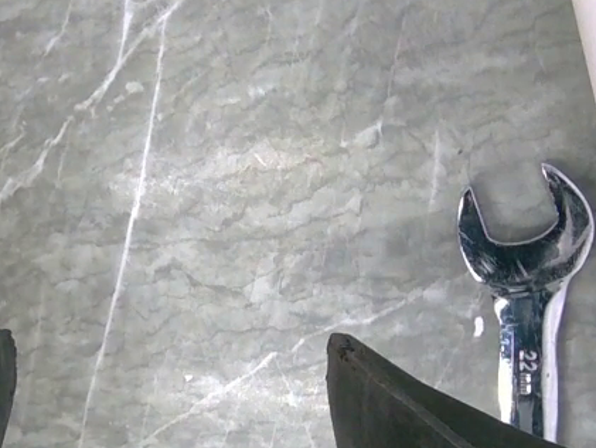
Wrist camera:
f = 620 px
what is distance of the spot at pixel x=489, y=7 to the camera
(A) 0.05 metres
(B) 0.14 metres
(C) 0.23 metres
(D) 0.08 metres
(C)
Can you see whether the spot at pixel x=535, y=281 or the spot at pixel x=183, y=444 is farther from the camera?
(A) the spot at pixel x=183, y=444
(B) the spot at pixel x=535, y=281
(A)
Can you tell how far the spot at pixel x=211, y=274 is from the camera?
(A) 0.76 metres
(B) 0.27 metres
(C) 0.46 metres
(B)
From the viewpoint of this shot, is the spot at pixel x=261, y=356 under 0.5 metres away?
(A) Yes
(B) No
(A)
